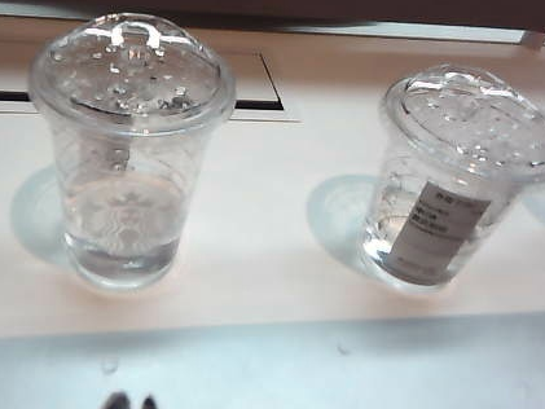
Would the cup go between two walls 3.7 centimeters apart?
no

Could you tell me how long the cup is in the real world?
13.7 centimeters

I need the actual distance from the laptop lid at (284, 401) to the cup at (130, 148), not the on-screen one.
13.5 centimeters

